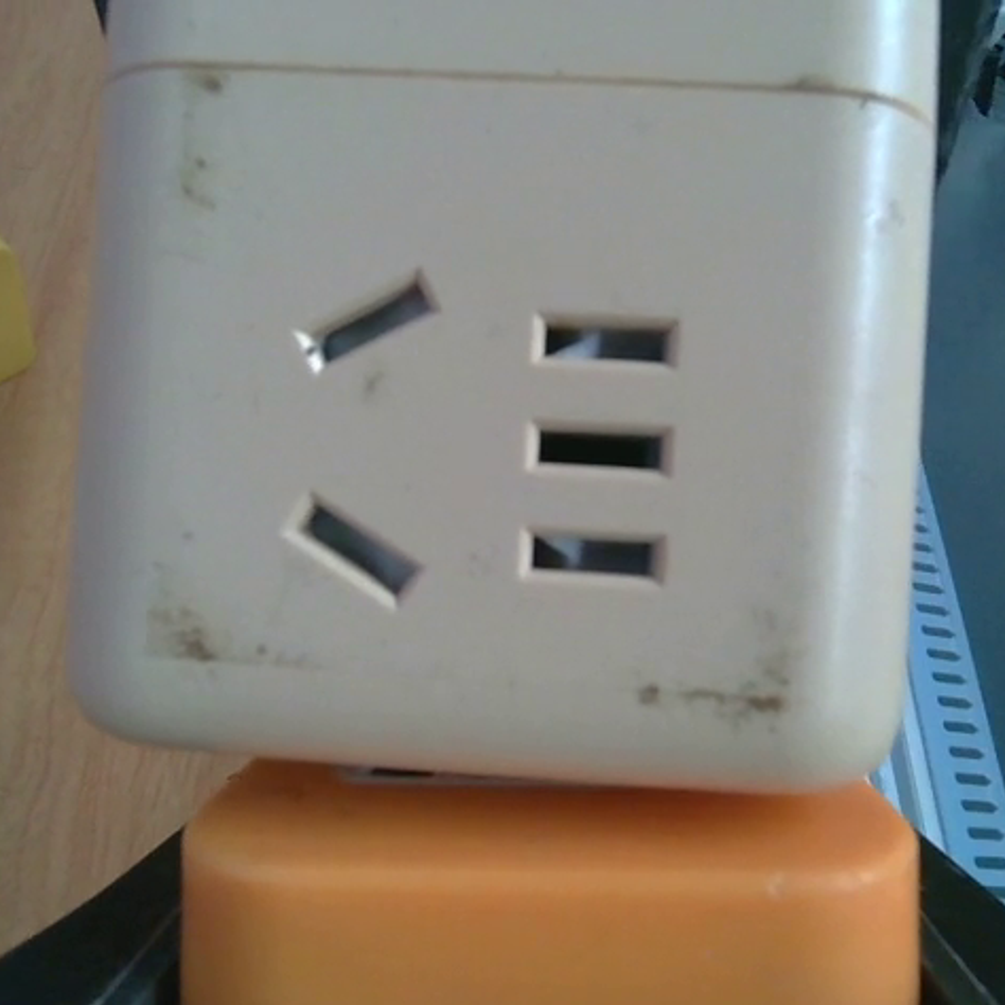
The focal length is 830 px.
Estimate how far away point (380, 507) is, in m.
0.050
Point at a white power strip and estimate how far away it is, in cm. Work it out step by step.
Location: (499, 422)
Endpoints: (91, 353), (918, 400)
Apparent size = √((918 − 91)² + (400 − 353)²) = 828 px
True size ≈ 5.3 cm
Depth = focal length × true size / apparent size = 830 × 5.3 / 828 = 5.3 cm
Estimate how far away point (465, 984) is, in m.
0.051
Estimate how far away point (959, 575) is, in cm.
40.7
